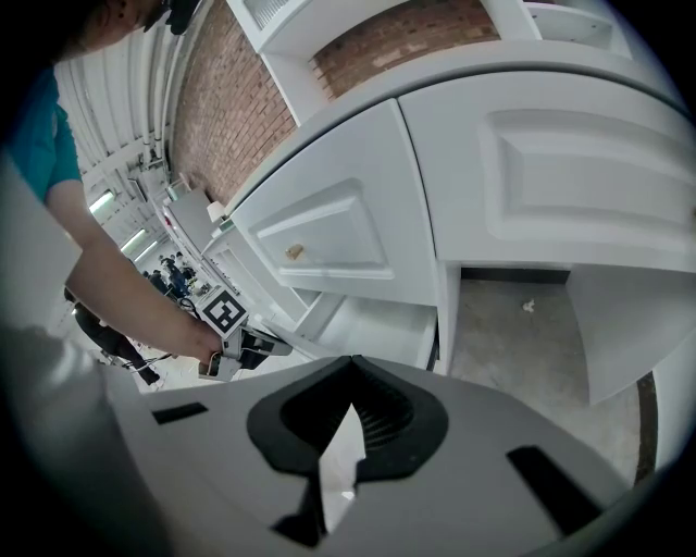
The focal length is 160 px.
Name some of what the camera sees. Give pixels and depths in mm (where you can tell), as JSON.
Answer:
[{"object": "open drawer", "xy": [382, 325], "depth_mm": 434}, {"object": "kneehole", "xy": [521, 325]}]

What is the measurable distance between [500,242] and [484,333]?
0.679m

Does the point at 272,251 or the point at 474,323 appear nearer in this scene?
the point at 272,251

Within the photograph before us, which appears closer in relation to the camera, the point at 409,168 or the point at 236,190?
the point at 409,168

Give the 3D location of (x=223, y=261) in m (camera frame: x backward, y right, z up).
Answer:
(-1.267, -1.173, 0.156)

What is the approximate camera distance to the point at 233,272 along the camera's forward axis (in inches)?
52.12

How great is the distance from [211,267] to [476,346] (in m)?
2.618

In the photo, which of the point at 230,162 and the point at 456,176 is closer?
the point at 456,176

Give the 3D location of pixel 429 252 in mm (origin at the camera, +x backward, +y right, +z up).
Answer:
(-155, 76, 26)

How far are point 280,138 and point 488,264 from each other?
1.381 meters

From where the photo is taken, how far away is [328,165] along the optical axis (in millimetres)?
140

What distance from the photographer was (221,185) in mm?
1387

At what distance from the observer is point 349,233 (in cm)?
18.9

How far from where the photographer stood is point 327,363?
9.2cm

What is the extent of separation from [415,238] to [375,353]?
0.322m

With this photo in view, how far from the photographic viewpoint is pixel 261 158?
0.936 m

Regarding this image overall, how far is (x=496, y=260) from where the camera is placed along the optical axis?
12.4 cm

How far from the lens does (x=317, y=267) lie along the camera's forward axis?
27.9cm
